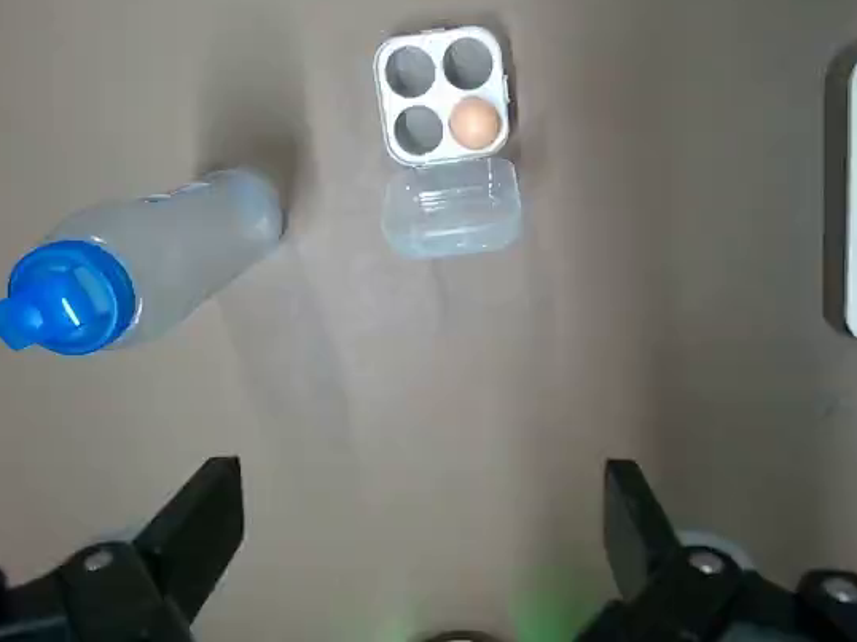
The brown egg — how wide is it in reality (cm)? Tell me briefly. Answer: Somewhere near 4.0 centimetres.
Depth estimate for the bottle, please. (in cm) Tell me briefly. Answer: Somewhere near 33.1 centimetres.
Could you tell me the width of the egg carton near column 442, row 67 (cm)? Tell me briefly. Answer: 10.3 centimetres wide.
